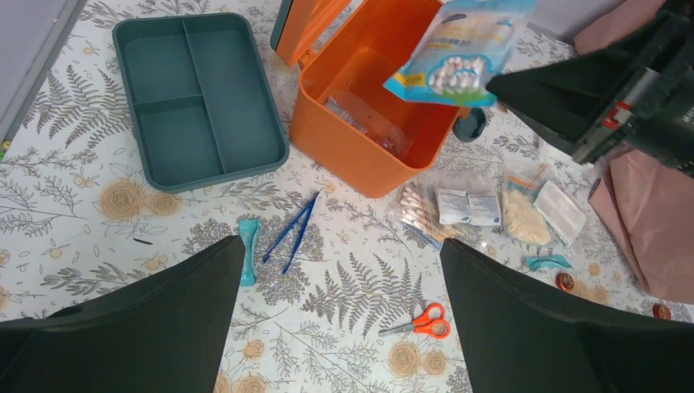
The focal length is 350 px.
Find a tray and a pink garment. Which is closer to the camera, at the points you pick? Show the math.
Tray: at (210, 137), depth ≈ 41.8 cm
Pink garment: at (642, 200), depth ≈ 53.0 cm
Comparison: 41.8 < 53.0
Closer: tray
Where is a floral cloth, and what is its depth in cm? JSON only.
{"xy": [80, 204], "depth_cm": 36.4}
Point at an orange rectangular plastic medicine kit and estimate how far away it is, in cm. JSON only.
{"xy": [371, 44], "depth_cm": 51.3}
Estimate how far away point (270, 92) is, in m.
0.429
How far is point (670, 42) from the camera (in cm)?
23.2
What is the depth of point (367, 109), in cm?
49.1
